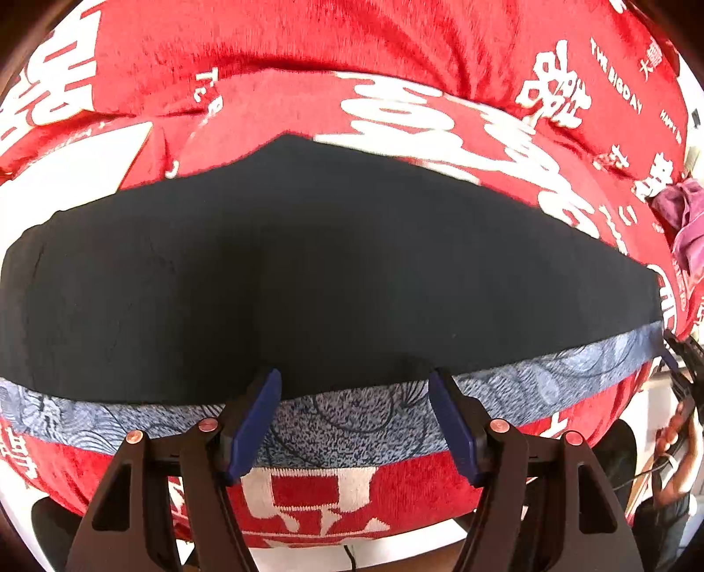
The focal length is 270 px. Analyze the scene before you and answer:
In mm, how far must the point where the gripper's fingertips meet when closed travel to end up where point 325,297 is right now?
41

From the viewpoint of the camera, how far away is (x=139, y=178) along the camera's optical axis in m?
0.191

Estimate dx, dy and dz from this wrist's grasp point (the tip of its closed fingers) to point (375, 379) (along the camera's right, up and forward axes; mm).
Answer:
(12, -6, 2)

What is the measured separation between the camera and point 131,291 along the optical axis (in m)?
0.126

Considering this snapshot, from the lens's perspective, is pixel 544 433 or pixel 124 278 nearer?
pixel 124 278

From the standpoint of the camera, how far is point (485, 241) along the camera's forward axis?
0.178 meters

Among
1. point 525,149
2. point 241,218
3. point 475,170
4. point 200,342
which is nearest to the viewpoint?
point 200,342

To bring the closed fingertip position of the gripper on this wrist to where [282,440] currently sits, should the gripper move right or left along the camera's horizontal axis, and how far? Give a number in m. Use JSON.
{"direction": "left", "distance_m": 0.034}

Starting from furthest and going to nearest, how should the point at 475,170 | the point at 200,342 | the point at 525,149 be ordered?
the point at 525,149, the point at 475,170, the point at 200,342

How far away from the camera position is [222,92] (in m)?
0.246

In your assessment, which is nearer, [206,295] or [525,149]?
[206,295]

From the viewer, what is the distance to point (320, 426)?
117mm

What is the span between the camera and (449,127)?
26.6cm

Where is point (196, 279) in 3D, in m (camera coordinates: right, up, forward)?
(-0.089, 0.011, 0.136)

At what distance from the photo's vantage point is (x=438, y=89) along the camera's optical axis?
313mm

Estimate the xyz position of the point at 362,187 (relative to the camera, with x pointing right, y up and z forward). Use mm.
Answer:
(6, 75, 172)

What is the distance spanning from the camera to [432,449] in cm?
12.1

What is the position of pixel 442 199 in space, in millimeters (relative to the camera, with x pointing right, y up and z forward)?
(66, 73, 182)

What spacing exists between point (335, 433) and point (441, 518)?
0.433 ft

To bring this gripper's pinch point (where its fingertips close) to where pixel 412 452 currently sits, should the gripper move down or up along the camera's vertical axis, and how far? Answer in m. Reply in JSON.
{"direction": "down", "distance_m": 0.043}

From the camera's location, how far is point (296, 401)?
12.0 centimetres

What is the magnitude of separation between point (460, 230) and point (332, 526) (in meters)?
0.224

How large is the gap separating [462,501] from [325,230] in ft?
0.715

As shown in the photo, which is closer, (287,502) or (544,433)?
(287,502)

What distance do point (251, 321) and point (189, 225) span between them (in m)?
0.078

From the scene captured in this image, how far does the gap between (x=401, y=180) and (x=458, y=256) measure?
6.8cm

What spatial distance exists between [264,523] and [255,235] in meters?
0.188
